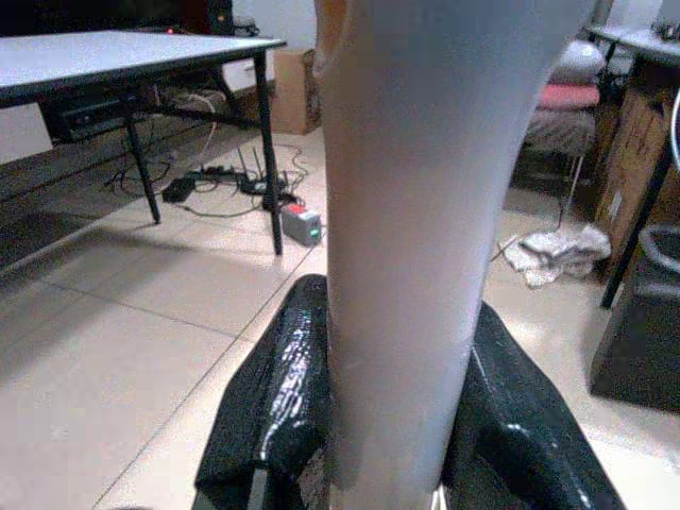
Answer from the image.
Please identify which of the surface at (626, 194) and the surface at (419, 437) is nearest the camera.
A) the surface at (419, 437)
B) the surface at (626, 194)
A
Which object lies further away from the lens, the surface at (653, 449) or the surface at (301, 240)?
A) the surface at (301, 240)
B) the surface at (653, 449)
A
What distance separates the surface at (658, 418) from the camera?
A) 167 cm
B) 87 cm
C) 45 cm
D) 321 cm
B
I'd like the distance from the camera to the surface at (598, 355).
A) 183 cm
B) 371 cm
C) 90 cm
C
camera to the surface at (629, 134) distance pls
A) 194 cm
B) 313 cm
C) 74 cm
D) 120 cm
D
